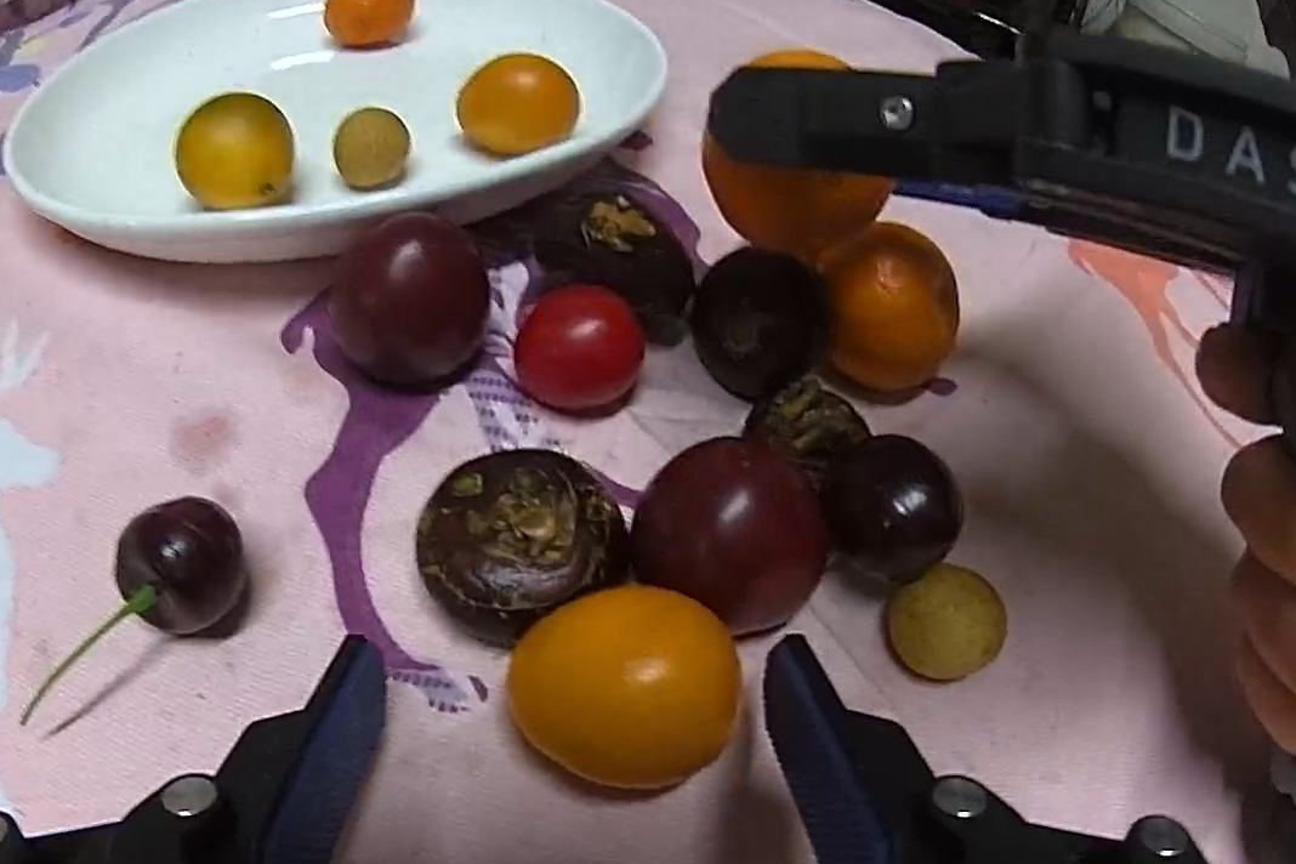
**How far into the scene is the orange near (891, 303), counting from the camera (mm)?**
About 173 mm from the camera.

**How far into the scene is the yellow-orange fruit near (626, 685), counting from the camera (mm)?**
About 109 mm from the camera.

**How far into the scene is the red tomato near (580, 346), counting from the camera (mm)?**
About 168 mm from the camera.

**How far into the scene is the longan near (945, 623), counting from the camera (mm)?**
About 134 mm from the camera.

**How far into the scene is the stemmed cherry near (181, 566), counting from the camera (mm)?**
About 125 mm from the camera.

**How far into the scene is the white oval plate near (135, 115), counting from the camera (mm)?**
About 251 mm from the camera.

